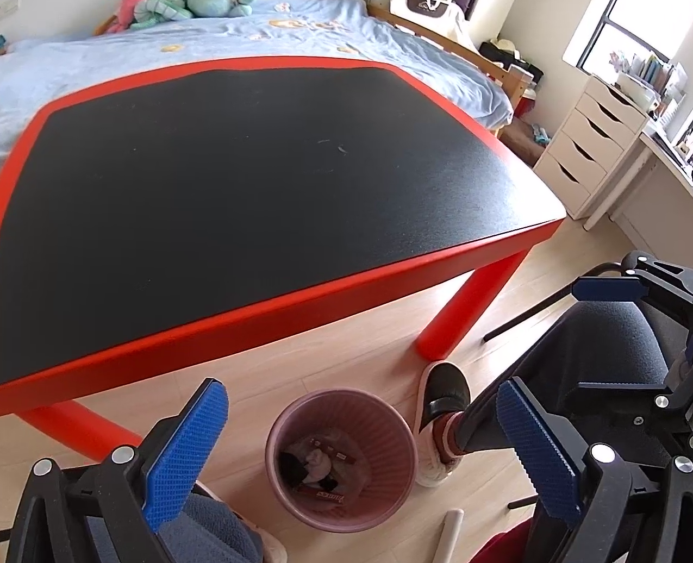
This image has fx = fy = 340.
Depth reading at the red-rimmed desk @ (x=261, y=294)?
22.1 cm
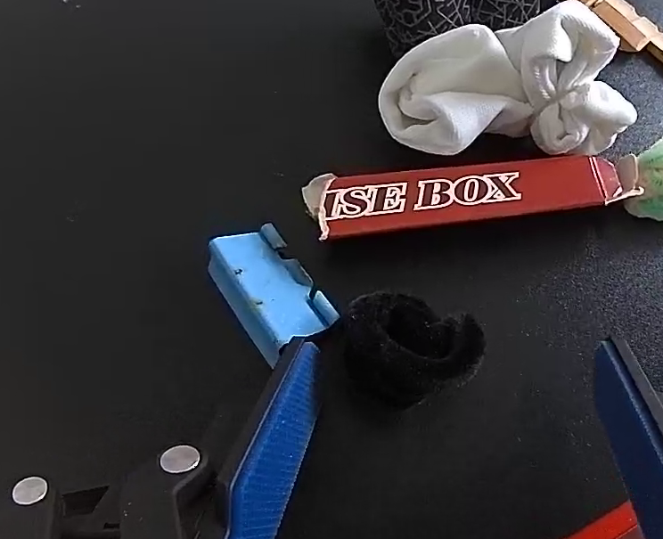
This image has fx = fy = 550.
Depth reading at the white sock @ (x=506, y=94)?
13.5 cm
